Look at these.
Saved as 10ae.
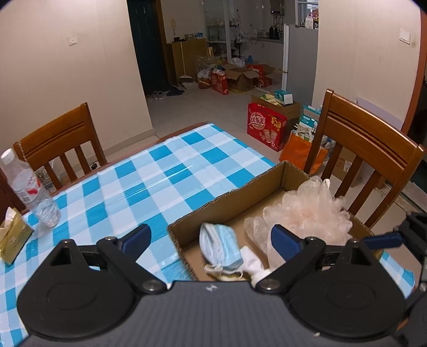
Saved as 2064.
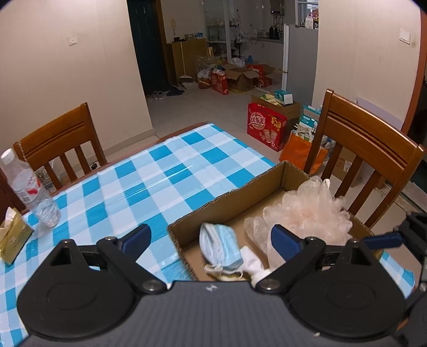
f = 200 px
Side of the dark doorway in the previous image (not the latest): left.
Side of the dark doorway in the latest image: left.
